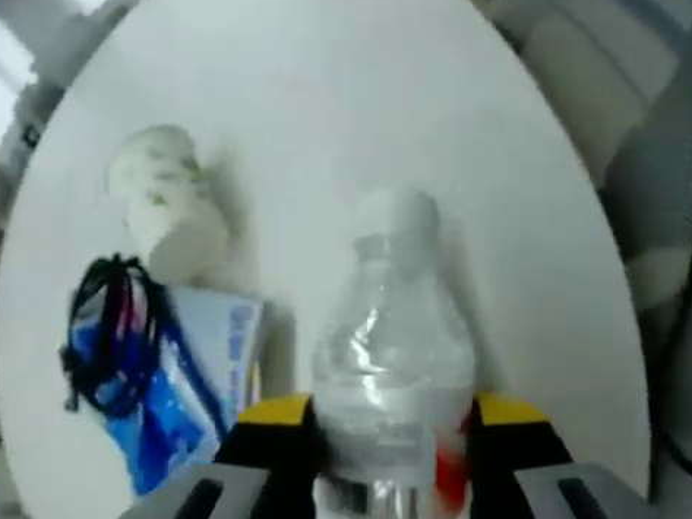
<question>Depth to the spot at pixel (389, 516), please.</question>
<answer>72 millimetres</answer>
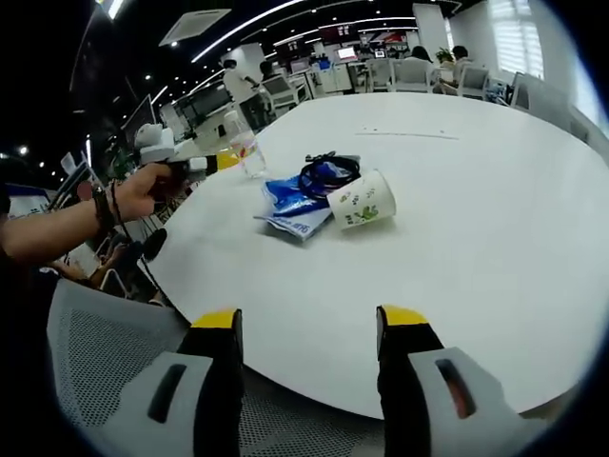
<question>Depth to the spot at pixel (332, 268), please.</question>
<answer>246 millimetres</answer>
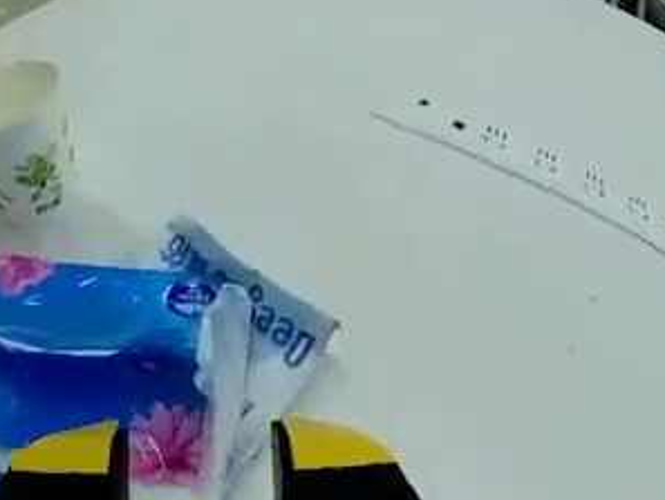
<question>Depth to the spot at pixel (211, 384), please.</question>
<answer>145 millimetres</answer>
